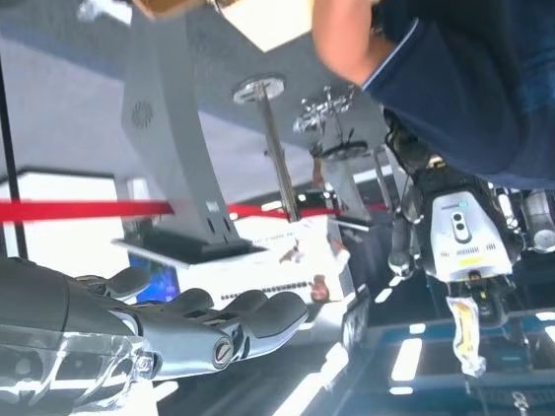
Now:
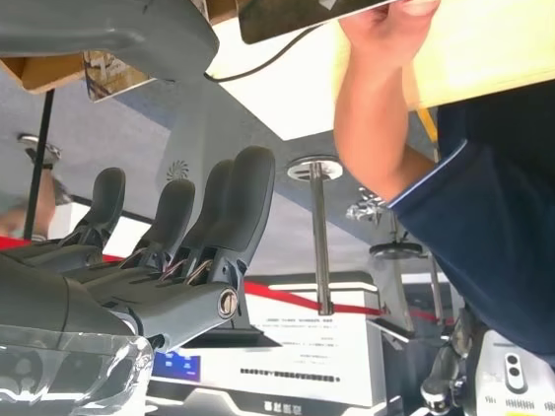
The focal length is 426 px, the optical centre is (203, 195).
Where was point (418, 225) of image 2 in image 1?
[390, 95]
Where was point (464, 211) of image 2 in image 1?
[424, 76]
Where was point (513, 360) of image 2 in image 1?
[458, 217]
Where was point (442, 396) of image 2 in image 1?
[406, 264]
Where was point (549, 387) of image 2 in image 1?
[488, 231]
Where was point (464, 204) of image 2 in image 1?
[423, 71]
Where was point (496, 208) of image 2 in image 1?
[447, 69]
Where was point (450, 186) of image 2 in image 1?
[410, 59]
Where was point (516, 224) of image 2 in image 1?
[463, 78]
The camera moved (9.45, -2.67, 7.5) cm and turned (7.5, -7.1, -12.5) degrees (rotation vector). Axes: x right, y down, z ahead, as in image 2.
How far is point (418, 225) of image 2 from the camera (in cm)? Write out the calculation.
In image 1: (390, 95)
Lens distortion: small
Without the rotation = (390, 95) rotated by (-7.5, 7.1, 12.5) degrees = (465, 198)
Shift in x = 465 - 418 = 47 px
Pixels from centre = 465 - 203 = 262 px
Depth = (focal length * move right - pixels from centre * move ahead) / shift = (426 * 9.45 - 262 * 7.5) / 47 = (4025.7 - 1965) / 47 = 2060.7 / 47 = 43.8 cm
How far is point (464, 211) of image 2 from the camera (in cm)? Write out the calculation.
In image 1: (424, 76)
Lens distortion: small
Without the rotation = (424, 76) rotated by (-7.5, 7.1, 12.5) degrees = (506, 186)
Shift in x = 506 - 464 = 42 px
Pixels from centre = 506 - 203 = 303 px
Depth = (focal length * move right - pixels from centre * move ahead) / shift = (426 * 9.45 - 303 * 7.5) / 42 = (4025.7 - 2272.5) / 42 = 1753.2 / 42 = 41.7 cm
